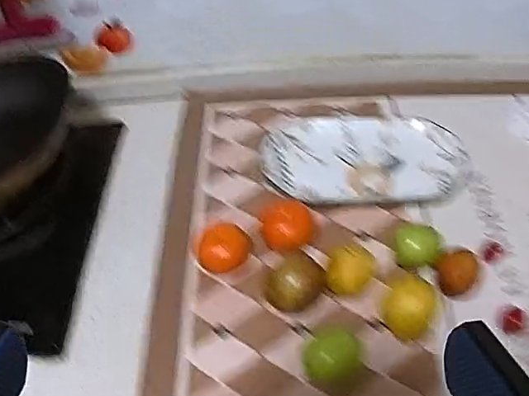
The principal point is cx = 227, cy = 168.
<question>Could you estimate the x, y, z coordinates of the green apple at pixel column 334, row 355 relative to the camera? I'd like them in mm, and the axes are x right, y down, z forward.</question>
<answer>(93, 170, 450)</answer>
